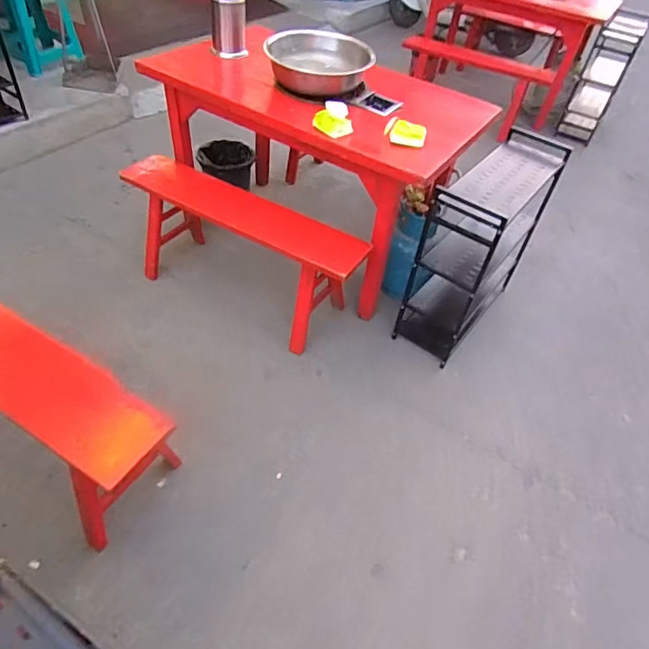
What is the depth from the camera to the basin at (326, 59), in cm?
172.2
